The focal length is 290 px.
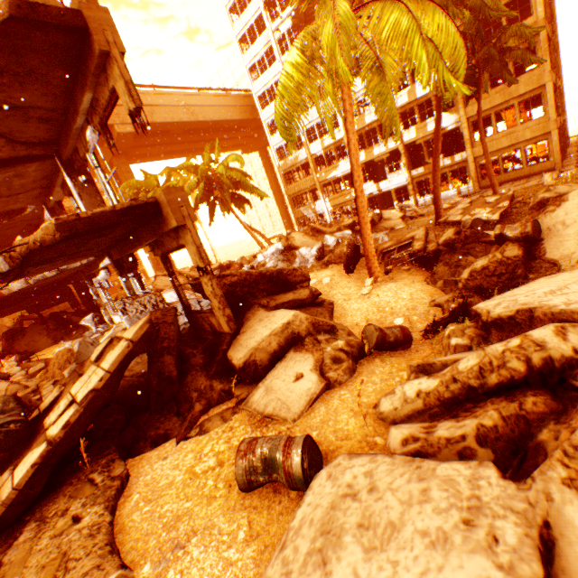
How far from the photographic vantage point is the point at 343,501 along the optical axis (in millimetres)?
2223

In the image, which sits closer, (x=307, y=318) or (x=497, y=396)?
(x=497, y=396)

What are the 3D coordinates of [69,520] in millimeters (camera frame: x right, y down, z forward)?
(-2719, 2876, 3588)

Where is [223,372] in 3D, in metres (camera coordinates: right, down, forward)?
(-1.43, 1.82, 6.31)

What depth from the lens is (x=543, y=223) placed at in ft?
23.6

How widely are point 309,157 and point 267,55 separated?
42.4ft

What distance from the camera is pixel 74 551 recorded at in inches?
121

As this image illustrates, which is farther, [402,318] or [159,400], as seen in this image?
[402,318]

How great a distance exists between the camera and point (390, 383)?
4566 mm

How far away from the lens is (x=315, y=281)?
11.5 metres

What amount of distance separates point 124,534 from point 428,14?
10.4 meters

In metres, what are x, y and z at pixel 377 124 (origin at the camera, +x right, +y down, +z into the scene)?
(8.24, -15.26, 26.77)

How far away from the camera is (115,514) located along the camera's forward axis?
12.1 ft

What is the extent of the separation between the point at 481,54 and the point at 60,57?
54.0ft

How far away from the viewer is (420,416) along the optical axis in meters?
3.38

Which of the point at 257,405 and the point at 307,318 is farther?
the point at 307,318

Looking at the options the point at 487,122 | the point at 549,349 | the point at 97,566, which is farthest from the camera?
the point at 487,122

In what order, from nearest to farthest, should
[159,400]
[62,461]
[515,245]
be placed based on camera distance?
1. [62,461]
2. [159,400]
3. [515,245]

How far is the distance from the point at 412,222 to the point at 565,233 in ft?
42.4

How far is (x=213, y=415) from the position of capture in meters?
5.27

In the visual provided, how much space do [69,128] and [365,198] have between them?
773 cm

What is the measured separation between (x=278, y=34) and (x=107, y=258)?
106 ft

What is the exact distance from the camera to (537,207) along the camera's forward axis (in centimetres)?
757
